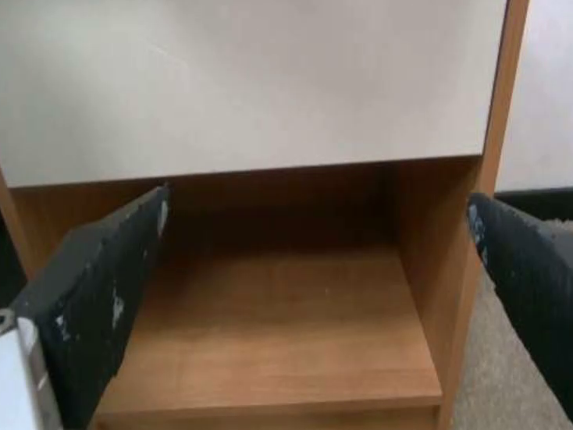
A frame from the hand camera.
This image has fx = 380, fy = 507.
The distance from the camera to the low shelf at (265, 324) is 474 millimeters.
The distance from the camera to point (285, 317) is 479 millimeters.
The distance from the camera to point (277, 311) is 486 millimeters.
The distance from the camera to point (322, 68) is 249 millimeters.
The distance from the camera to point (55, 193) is 340 millimeters.
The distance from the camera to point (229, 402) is 408 millimeters.
